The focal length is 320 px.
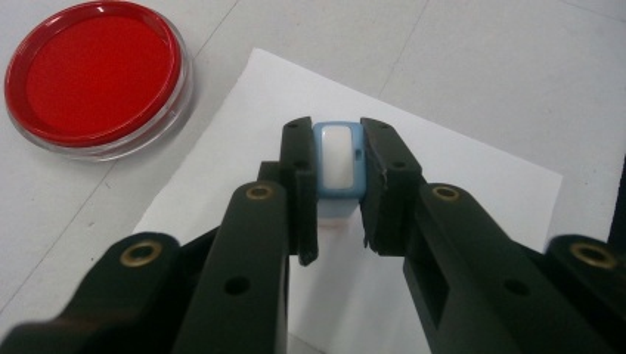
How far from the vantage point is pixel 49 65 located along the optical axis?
0.469ft

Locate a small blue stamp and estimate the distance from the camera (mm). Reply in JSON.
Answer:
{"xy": [338, 167], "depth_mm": 103}

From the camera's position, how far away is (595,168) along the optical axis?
13.7 cm

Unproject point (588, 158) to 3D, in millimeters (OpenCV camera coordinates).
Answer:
(121, -8, 138)

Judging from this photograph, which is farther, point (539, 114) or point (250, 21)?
point (250, 21)

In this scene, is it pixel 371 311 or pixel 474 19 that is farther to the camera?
pixel 474 19

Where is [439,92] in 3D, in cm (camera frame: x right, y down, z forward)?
(6.0, -4.0, 15.1)

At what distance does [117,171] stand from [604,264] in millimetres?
162

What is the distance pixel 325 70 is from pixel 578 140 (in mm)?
118

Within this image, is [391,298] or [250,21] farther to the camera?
[250,21]

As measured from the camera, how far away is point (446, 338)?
0.065 metres

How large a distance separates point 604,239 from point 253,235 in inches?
5.68

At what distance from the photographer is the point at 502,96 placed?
149 millimetres

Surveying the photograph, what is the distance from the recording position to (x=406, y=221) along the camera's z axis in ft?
0.291

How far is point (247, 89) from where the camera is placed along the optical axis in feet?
0.499

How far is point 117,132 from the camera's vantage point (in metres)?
0.131

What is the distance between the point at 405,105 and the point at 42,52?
16.8 centimetres

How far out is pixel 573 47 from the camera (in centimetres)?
15.8
